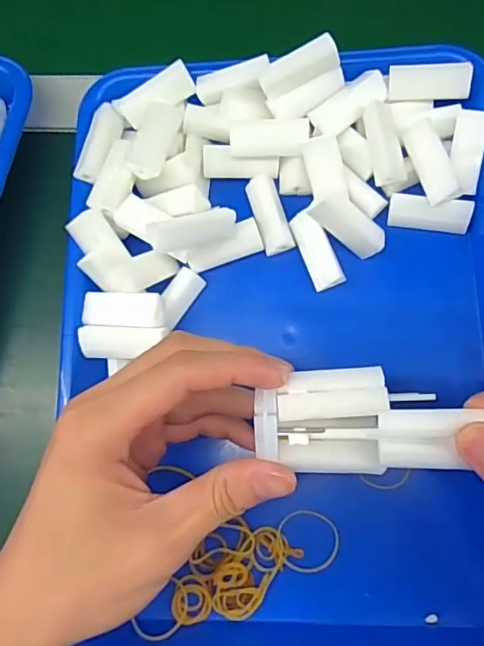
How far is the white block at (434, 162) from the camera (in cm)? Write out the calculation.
Edges: (413, 122), (446, 200)
True size ~ 4.7 cm
Size in the image = sqrt((446 - 413)**2 + (200 - 122)**2) = 85 px
Focal length ~ 530 px
Depth = focal length * true size / size in the image = 530 * 4.7 / 85 = 29.3 cm
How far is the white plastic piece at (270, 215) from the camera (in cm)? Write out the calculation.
Edges: (255, 176), (281, 253)
True size ~ 4.7 cm
Size in the image = sqrt((281 - 255)**2 + (253 - 176)**2) = 81 px
Depth = focal length * true size / size in the image = 530 * 4.7 / 81 = 30.8 cm
